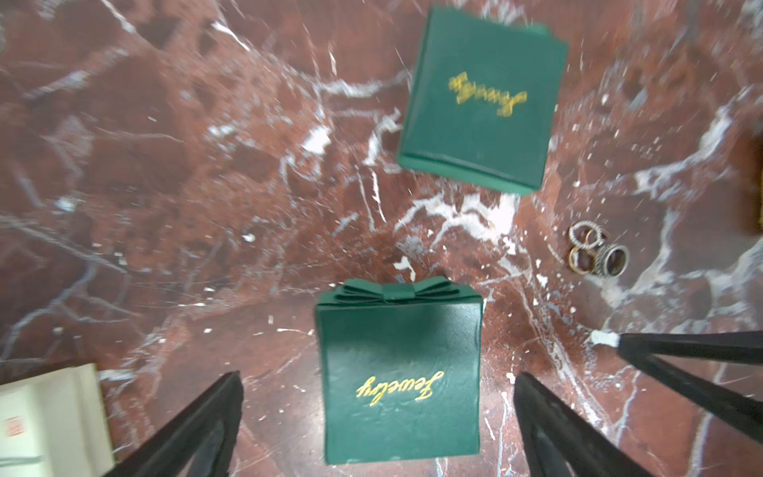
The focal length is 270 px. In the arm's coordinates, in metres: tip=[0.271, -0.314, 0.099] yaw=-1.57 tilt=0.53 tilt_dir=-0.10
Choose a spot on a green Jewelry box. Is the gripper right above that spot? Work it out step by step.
Green Jewelry box: at (398, 335)
Going straight down, the gripper lands at: (375, 350)
Error right in the picture ≈ 0.012 m
Error up in the picture ≈ 0.007 m
Picture right, in the arm's axes = (cos(yaw), sin(yaw)) = (cos(-1.57), sin(-1.57)) = (0.001, -1.000)
Picture up, in the arm's axes = (-sin(yaw), cos(yaw)) = (1.000, 0.001)
Move = error right × picture right + error up × picture up = 0.012 × (0.001, -1.000) + 0.007 × (1.000, 0.001) = (0.007, -0.012) m
Target = tip + move = (0.271, -0.314) + (0.007, -0.012) = (0.278, -0.326) m
Distance to move = √(0.007² + (-0.012)²) = 0.014 m
Lined up (within 0.02 m)? 0.014 < 0.02, so yes
